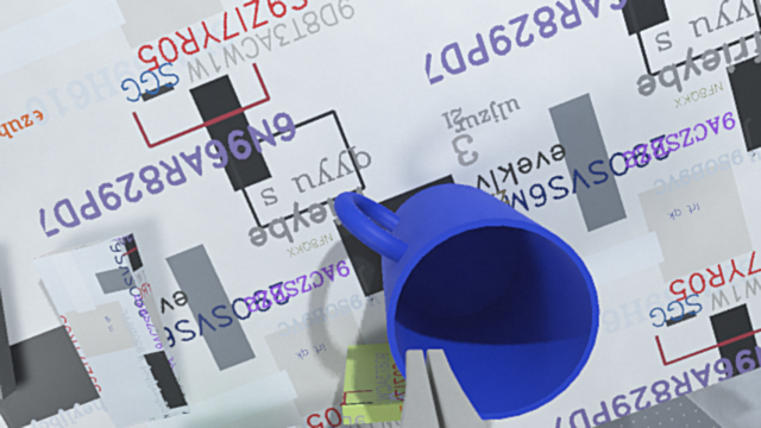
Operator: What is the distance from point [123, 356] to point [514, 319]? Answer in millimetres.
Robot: 238 millimeters
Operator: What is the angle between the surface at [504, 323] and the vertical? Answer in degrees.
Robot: 0 degrees
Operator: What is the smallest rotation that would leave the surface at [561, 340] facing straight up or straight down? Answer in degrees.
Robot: 90 degrees
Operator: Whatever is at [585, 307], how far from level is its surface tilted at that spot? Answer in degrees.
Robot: 90 degrees
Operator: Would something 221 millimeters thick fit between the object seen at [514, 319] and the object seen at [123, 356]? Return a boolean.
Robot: false
